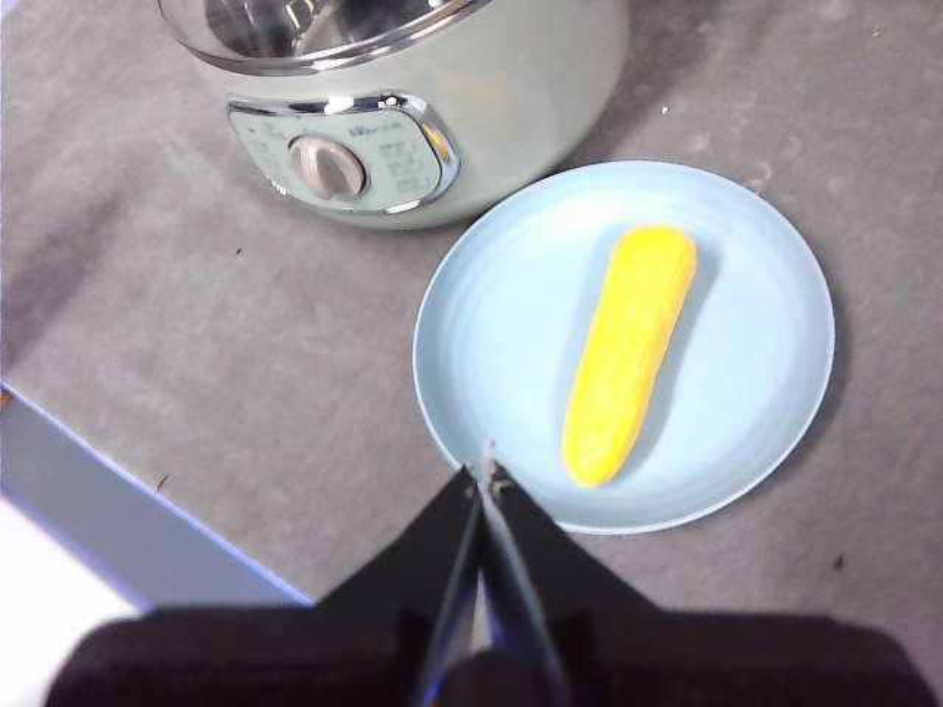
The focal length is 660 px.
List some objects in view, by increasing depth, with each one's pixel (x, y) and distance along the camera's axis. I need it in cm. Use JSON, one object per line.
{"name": "yellow corn cob", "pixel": [651, 268], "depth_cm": 31.5}
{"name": "light blue plate", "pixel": [501, 326], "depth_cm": 36.3}

